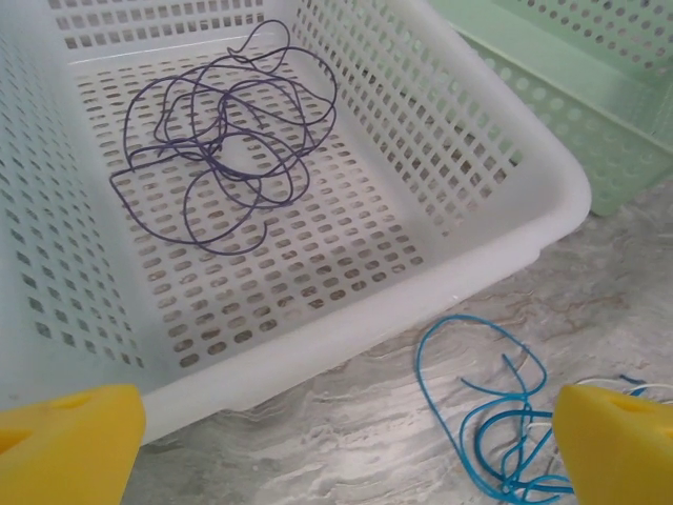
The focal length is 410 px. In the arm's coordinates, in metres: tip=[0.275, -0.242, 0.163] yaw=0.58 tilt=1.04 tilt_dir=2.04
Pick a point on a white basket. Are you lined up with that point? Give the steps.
White basket: pixel (422, 283)
Where the gripper would land if lowered vertically: (294, 473)
Gap right in the picture ≈ 0.037 m
Gap up in the picture ≈ 0.058 m
Picture right, in the arm's axes = (cos(yaw), sin(yaw)) = (cos(0.58), sin(0.58)) = (0.836, 0.548)
Picture up, in the arm's axes = (-sin(yaw), cos(yaw)) = (-0.548, 0.836)
Move = gap right · picture right + gap up · picture up = 0.037 · (0.836, 0.548) + 0.058 · (-0.548, 0.836) = (-0.001, 0.069) m
New position = tip + move = (0.275, -0.242) + (-0.001, 0.069) = (0.274, -0.173) m
Length of the move = √((-0.001)² + 0.069²) = 0.069 m
Lined up (within 0.02 m)? 0.069 ≥ 0.02, so no
